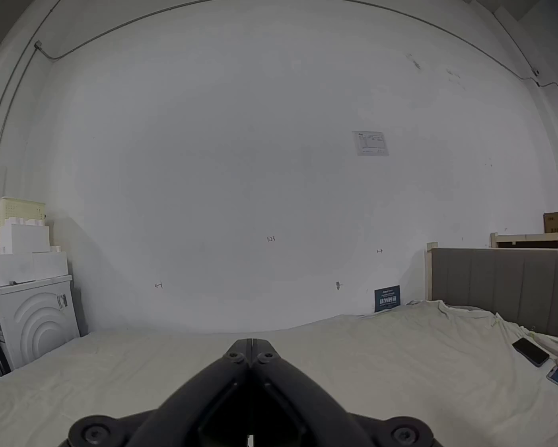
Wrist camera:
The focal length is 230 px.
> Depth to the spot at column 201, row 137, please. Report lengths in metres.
1.20 m.
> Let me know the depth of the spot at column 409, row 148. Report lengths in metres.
1.31 m.
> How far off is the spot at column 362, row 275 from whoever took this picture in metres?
It's roughly 1.20 m from the lens.
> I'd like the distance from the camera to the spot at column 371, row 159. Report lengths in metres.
Roughly 1.27 m from the viewpoint.
